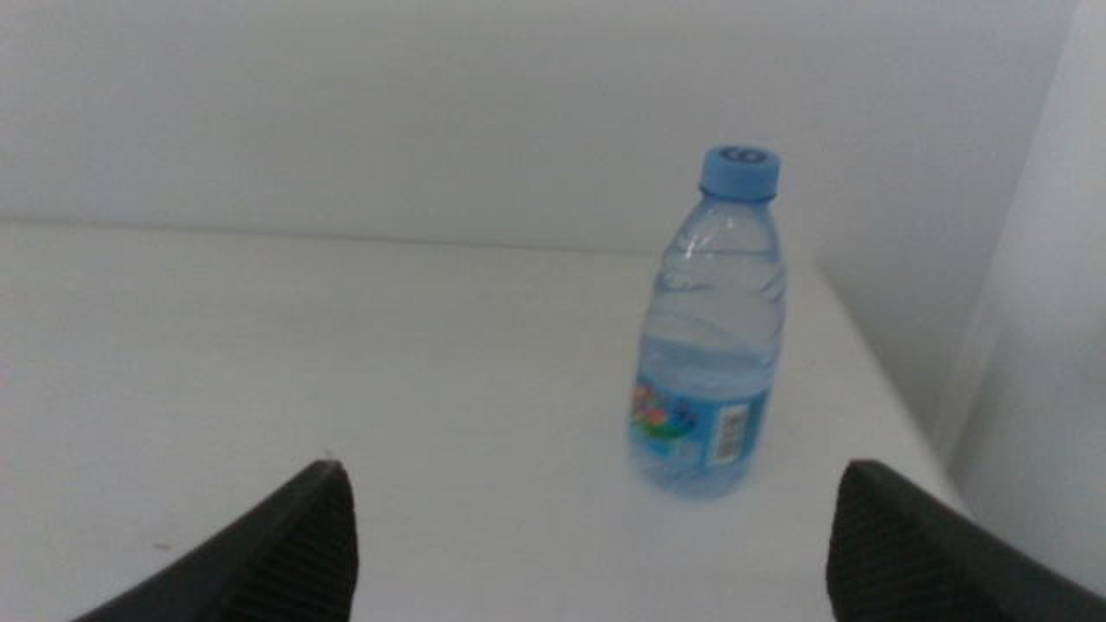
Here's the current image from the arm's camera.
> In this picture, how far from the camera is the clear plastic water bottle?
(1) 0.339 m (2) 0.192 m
(1)
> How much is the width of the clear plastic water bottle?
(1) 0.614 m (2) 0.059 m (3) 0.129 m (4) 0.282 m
(2)
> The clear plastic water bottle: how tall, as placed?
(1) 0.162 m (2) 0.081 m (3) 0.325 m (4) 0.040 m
(1)
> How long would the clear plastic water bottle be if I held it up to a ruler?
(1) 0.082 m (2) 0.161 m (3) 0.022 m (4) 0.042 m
(2)
